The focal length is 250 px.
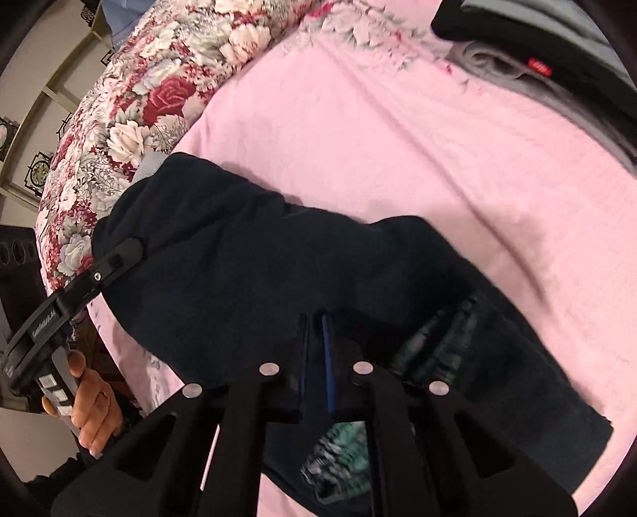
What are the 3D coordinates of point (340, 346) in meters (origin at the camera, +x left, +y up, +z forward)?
(-0.010, -0.035, 0.093)

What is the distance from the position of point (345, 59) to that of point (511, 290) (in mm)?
288

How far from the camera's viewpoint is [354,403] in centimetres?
6.5

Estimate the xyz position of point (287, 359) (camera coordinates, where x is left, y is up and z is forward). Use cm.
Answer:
(1.0, -3.7, 8.5)

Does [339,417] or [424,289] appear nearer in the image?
[339,417]

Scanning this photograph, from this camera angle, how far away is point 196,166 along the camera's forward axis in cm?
17.2

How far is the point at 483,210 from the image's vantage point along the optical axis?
13.8 centimetres

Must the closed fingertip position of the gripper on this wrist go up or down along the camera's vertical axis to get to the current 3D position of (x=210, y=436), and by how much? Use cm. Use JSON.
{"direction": "down", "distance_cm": 1.8}

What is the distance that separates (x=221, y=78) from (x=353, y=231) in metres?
0.317

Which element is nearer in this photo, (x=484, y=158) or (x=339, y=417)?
(x=339, y=417)

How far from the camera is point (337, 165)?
18.8 centimetres

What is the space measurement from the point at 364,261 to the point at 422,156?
3.91 inches

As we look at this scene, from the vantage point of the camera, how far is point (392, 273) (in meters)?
0.133

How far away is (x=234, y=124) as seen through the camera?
25.1cm

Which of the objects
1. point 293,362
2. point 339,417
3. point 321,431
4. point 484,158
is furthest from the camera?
point 484,158

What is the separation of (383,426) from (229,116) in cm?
33.3

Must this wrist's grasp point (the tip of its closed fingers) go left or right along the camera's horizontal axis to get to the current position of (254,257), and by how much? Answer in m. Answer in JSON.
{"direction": "left", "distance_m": 0.041}

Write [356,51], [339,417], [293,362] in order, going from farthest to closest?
[356,51]
[293,362]
[339,417]

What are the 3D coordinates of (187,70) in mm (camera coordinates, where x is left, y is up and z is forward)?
(175, 259, 224)

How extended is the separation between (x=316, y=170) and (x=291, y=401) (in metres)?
0.173

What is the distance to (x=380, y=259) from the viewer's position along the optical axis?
0.137 meters

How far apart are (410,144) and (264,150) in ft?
0.448

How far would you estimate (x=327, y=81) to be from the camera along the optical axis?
218 millimetres

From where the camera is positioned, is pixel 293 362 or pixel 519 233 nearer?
pixel 293 362

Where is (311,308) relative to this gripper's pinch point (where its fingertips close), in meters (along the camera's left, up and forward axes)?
(0.003, 0.008, 0.011)

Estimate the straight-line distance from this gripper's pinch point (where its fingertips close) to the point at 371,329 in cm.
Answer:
3.0

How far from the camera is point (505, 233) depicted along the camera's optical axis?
0.129 m
